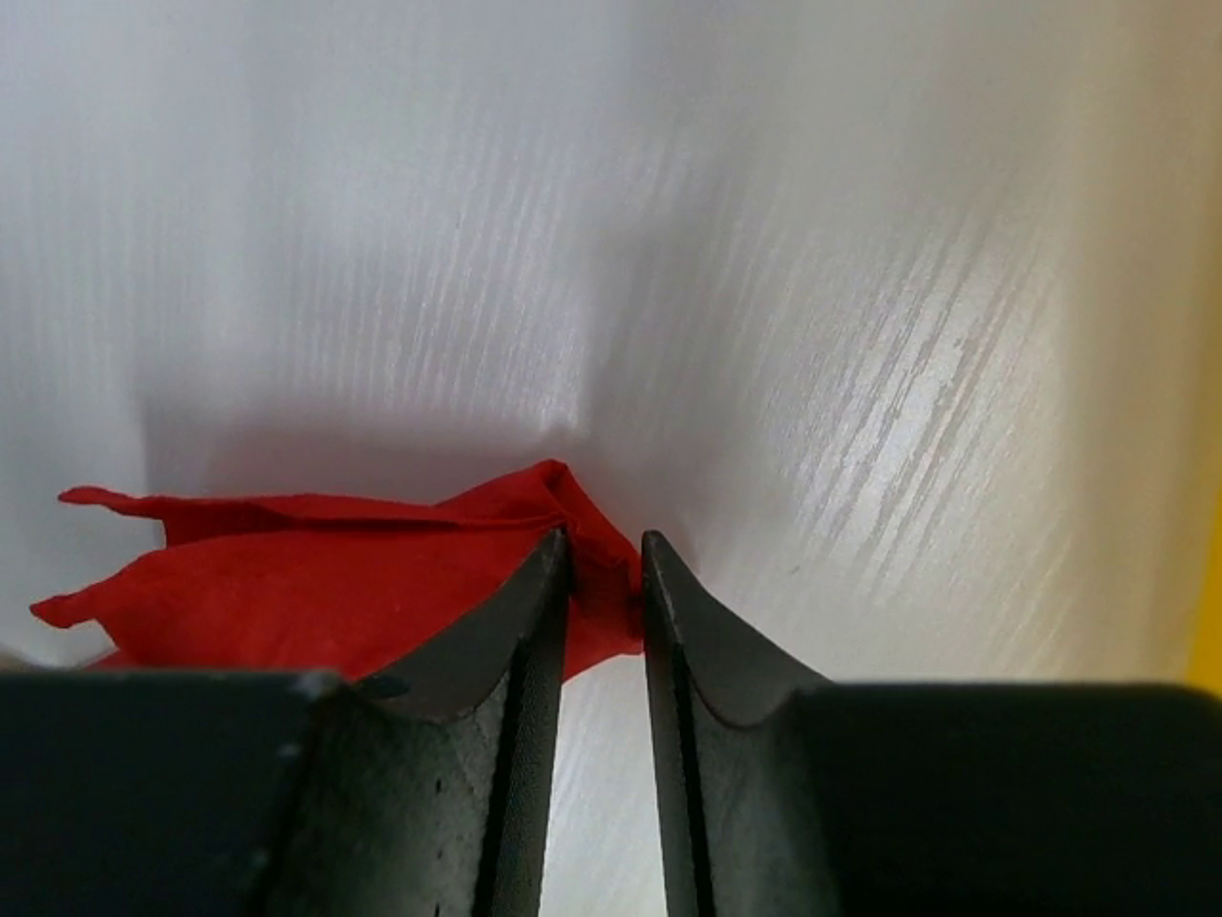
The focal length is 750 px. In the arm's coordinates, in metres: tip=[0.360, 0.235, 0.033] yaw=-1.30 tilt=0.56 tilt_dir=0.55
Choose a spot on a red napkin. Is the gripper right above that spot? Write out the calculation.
Red napkin: pixel (308, 581)
Spot straight below the gripper: (610, 522)
Offset right in the image ≈ -0.068 m
Offset up in the image ≈ -0.015 m
Image right, in the arm's axes = (cos(yaw), sin(yaw)) = (cos(-1.30), sin(-1.30)) = (0.267, -0.964)
Image up, in the arm's axes = (-sin(yaw), cos(yaw)) = (0.964, 0.267)
Move = offset right × image right + offset up × image up = -0.068 × (0.267, -0.964) + (-0.015) × (0.964, 0.267) = (-0.033, 0.062) m
New position = tip + move = (0.360, 0.235) + (-0.033, 0.062) = (0.327, 0.297) m
Distance to move = √((-0.033)² + 0.062²) = 0.070 m
Lined up (within 0.02 m)? 0.070 ≥ 0.02, so no
